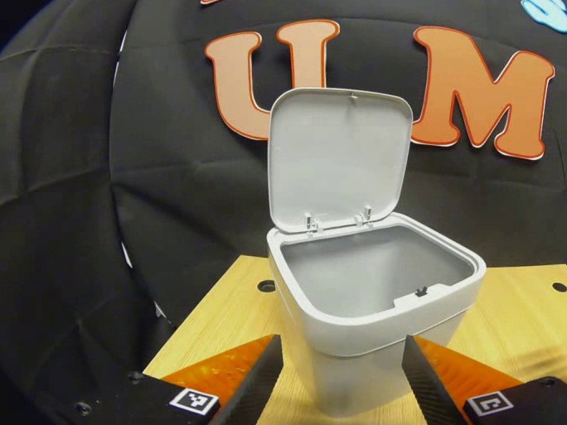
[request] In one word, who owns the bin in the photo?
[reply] Unknown
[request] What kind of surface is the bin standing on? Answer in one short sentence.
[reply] It is standing on a light wood-coloured tabletop.
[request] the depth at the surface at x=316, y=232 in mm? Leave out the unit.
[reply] 375
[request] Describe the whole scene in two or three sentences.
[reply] A white bin with its lid open stands on a light wooden table. Behind it hangs dark fabric decorated with large orange letters. Two orange and black gripper fingers with small black-and-white square markers reach in from the bottom of the view.
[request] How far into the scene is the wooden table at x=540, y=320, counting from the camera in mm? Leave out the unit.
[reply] 355
